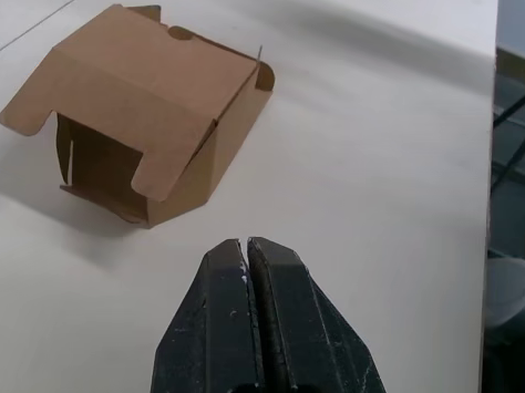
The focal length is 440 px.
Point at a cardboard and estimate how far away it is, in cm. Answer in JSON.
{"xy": [156, 103], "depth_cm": 23.5}
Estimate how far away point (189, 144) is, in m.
0.223
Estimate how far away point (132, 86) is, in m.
0.241
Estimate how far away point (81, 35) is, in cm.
26.3
